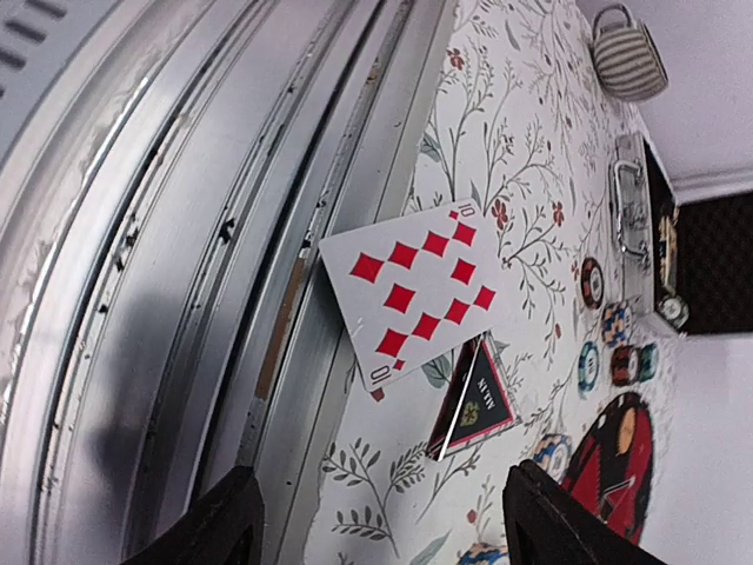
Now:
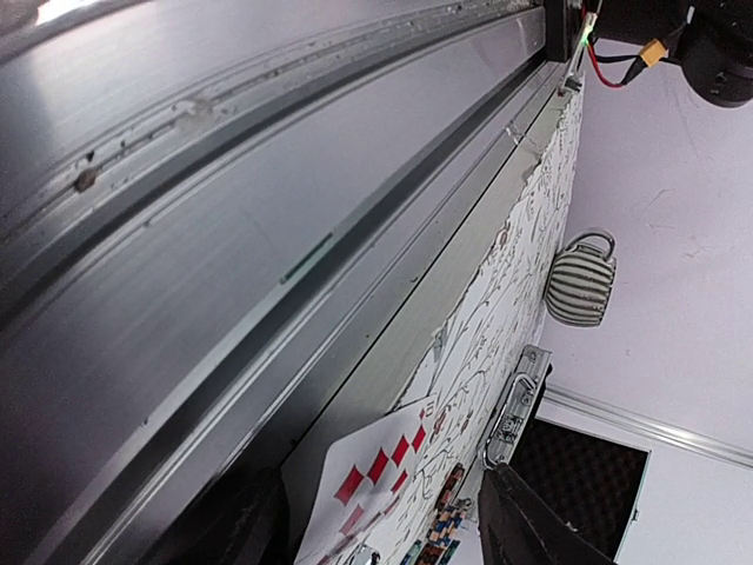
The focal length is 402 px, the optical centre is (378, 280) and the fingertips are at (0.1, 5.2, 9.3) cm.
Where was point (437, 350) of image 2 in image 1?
[430, 153]
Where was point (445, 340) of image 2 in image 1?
[436, 145]
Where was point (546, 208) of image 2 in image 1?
[521, 19]
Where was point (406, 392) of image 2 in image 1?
[414, 188]
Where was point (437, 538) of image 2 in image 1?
[611, 337]
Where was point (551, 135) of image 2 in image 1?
out of view
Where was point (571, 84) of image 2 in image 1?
out of view
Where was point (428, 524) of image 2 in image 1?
[594, 325]
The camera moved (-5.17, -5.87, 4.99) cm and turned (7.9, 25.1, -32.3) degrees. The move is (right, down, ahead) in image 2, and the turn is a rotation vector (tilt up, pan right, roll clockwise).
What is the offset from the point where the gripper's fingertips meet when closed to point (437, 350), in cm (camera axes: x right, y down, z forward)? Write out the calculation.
In image 1: (430, 153)
Lens distortion: small
Without the rotation = (430, 153) rotated by (-7.9, -25.1, 32.3) degrees = (305, 207)
Parallax in y = 207 - 350 = -143 px
Pixels from centre = 207 - 280 = -73 px
Depth = (focal length * move down - pixels from centre * move ahead) / parallax = (402 * (-5.87) - (-73) * 4.99) / (-143) = (-2359.74 - (-364.27)) / (-143) = -1995.47 / (-143) = 14.0 cm
Right of the camera = (x - centre x) * depth / focal length = (437 - 378) * 14.0 / 402 = 2.1 cm
Down from the camera = (y - centre y) * depth / focal length = (350 - 280) * 14.0 / 402 = 2.4 cm
Offset = (right, down, depth) - fingertips = (2.1, 2.4, 14.0) - (0.1, 5.2, 9.3) = (2.0, -2.8, 4.7) cm
Would closing now pinch that exact spot? no
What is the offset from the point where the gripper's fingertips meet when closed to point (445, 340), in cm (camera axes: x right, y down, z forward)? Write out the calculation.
In image 1: (436, 145)
Lens distortion: small
Without the rotation = (436, 145) rotated by (-7.9, -25.1, 32.3) degrees = (314, 204)
Parallax in y = 204 - 340 = -136 px
Pixels from centre = 204 - 280 = -76 px
Depth = (focal length * move down - pixels from centre * move ahead) / parallax = (402 * (-5.87) - (-76) * 4.99) / (-136) = (-2359.74 - (-379.24)) / (-136) = -1980.5 / (-136) = 14.6 cm
Right of the camera = (x - centre x) * depth / focal length = (445 - 378) * 14.6 / 402 = 2.4 cm
Down from the camera = (y - centre y) * depth / focal length = (340 - 280) * 14.6 / 402 = 2.2 cm
Offset = (right, down, depth) - fingertips = (2.4, 2.2, 14.6) - (0.1, 5.2, 9.3) = (2.3, -3.0, 5.3) cm
Would closing now pinch that exact spot? no
